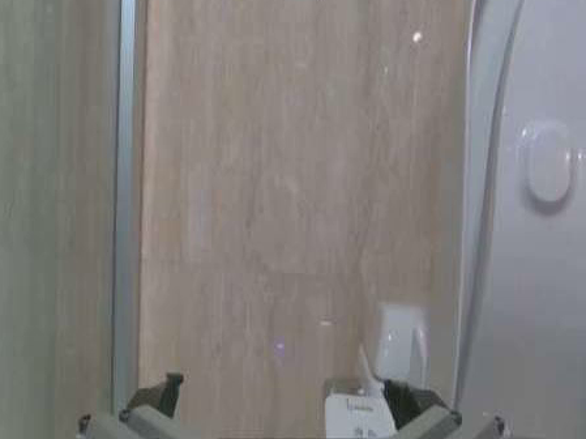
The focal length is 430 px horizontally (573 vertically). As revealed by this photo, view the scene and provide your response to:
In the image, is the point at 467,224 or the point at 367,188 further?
the point at 367,188

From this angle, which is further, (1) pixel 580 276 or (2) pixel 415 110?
(2) pixel 415 110

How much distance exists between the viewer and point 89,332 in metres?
0.639

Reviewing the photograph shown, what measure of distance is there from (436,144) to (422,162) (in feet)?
0.106

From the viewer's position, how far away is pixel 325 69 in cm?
70.7

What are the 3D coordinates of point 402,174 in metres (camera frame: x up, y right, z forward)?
(0.053, 0.173, 0.706)

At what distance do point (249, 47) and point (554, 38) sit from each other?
0.447m

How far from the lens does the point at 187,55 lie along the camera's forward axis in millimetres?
698

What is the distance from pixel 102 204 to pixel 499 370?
21.93 inches

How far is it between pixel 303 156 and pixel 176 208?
8.49 inches

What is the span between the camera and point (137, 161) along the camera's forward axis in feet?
2.183

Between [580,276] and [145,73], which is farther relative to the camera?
[145,73]

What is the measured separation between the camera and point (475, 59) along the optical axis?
37.4 centimetres

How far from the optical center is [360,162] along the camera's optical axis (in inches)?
27.77

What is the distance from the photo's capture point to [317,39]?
70.7 cm

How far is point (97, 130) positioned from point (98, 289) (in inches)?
7.32

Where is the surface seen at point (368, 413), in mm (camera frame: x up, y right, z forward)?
(-163, 82, 471)

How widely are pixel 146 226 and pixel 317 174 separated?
28.5 cm

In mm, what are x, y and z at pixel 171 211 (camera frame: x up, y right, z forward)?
(10, -201, 684)

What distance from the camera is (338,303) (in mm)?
695

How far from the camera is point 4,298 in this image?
0.661m
